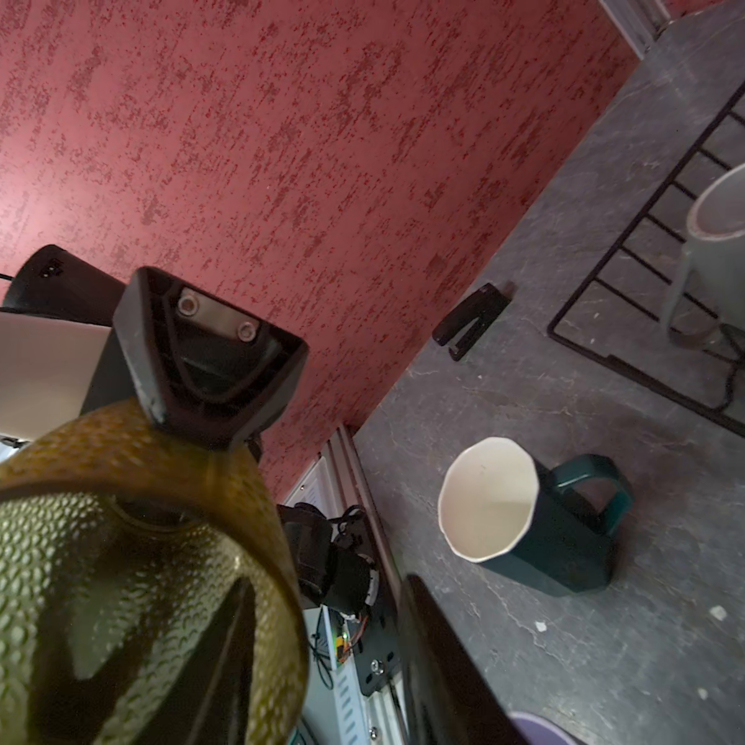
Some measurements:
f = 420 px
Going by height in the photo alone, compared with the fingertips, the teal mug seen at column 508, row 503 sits higher.
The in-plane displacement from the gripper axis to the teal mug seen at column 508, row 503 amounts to 146 mm right and 150 mm down.
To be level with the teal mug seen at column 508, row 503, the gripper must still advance 188 mm.
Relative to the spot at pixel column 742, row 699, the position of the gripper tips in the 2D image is higher.
